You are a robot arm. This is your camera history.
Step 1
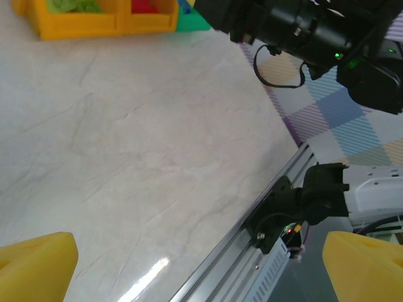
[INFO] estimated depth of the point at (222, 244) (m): 0.384
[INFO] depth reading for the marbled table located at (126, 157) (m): 0.332
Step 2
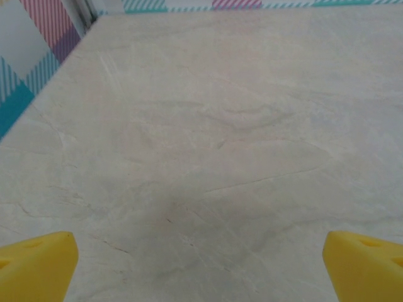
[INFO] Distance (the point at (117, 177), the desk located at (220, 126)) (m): 0.116
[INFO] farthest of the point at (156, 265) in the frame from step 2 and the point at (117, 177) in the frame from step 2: point at (117, 177) in the frame from step 2
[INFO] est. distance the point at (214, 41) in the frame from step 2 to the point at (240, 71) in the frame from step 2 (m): 0.083
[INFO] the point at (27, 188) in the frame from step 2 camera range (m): 0.241
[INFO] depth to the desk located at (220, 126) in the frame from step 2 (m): 0.260
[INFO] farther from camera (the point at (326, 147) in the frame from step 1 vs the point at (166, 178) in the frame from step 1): point at (326, 147) in the frame from step 1
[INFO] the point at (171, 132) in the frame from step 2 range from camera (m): 0.263
